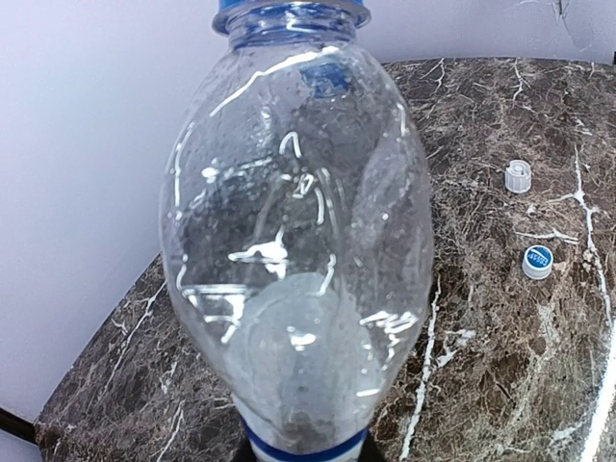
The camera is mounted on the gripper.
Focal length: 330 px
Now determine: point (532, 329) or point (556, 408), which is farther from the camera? point (532, 329)
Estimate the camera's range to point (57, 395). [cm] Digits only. 42.2
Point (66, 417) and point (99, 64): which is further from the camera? point (99, 64)
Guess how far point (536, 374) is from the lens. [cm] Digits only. 19.9
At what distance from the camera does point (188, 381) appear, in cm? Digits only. 34.4
